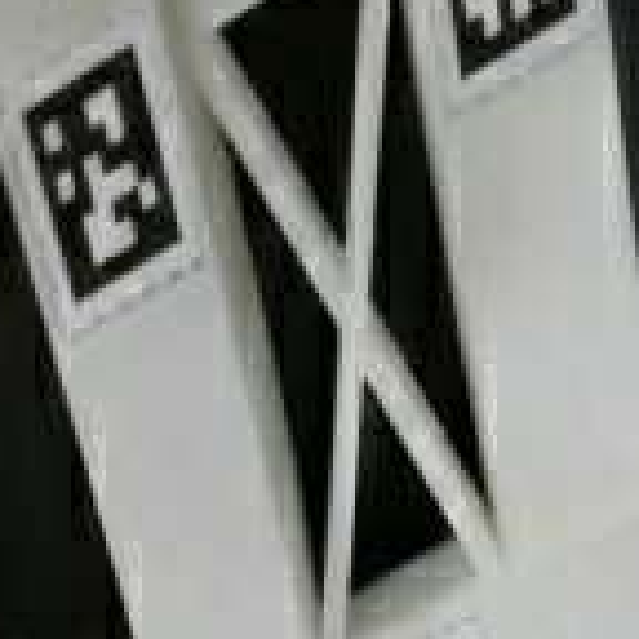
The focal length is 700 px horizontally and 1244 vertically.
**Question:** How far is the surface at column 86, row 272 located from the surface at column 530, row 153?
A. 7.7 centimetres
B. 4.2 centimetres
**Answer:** A.

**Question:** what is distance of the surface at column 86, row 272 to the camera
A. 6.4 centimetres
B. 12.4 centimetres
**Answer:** B.

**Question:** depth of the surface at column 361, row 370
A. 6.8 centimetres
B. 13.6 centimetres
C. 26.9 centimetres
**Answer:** B.

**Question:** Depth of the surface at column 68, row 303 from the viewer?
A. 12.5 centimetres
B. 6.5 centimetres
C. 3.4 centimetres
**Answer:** A.

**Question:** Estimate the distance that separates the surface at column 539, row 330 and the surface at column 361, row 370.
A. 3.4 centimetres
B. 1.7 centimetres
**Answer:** A.

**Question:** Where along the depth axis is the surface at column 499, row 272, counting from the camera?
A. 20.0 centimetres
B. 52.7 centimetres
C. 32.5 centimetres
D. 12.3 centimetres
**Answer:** D.

